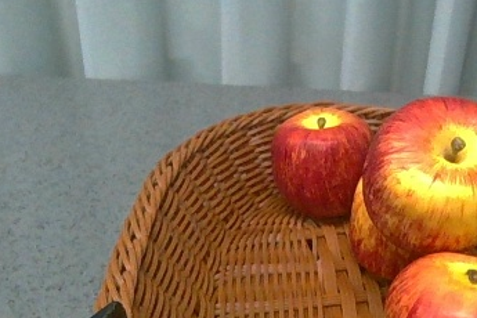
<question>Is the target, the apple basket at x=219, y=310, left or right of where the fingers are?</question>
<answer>Left.</answer>
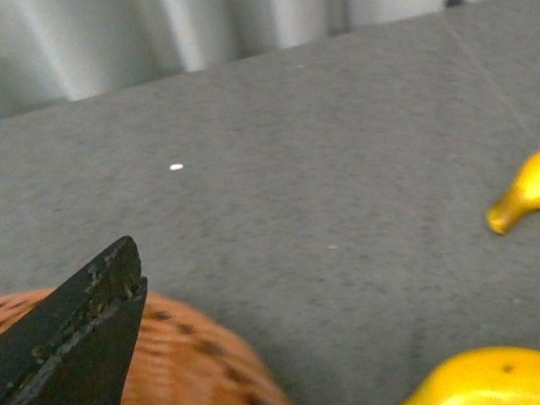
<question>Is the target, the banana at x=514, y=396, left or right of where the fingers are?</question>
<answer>Right.</answer>
